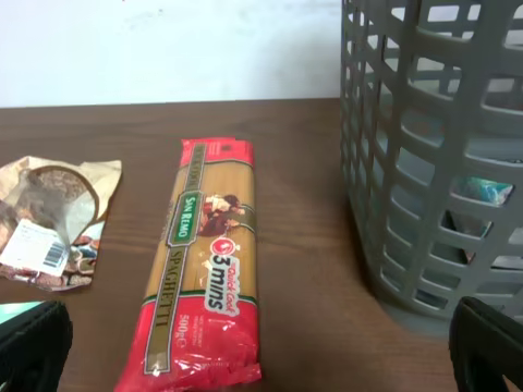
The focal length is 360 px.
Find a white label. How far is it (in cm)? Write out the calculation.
Pixel: (35, 250)
Endpoints: (9, 239), (66, 262)
Apparent size = √((66 − 9)² + (262 − 239)²) = 61 px
Physical size ≈ 5.1 cm
Depth = focal length × physical size / apparent size = 360 × 5.1 / 61 = 30.1 cm
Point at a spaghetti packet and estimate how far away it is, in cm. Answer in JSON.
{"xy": [195, 346], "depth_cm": 22.5}
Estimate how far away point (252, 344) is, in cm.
23.3
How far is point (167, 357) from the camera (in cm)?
22.2
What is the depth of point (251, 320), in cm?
24.5
